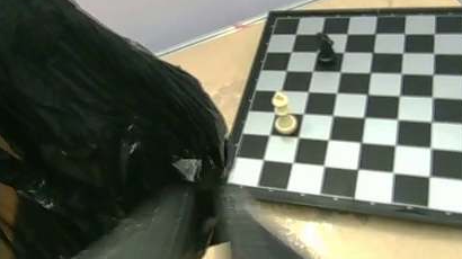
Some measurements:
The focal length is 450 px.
(1) distance from fingertips to the chessboard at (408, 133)?
[A] 5.3 inches
[B] 9.2 inches
[C] 16.2 inches
[D] 28.4 inches
Solution: C
